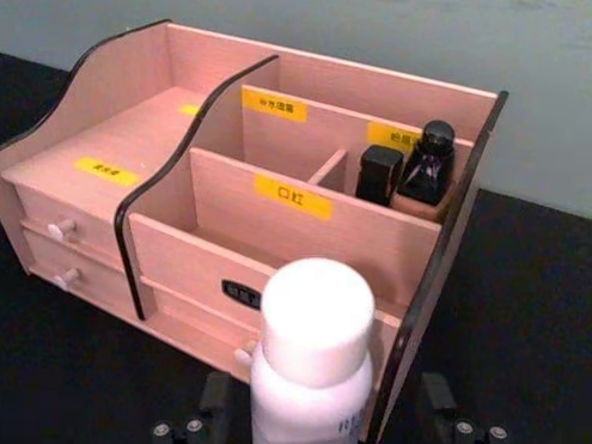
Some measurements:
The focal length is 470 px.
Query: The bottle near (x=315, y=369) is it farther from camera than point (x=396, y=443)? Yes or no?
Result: No.
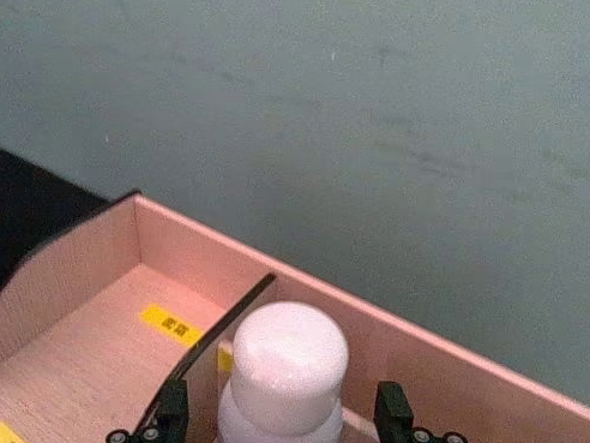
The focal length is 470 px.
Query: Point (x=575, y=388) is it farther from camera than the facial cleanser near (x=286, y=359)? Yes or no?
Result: Yes.
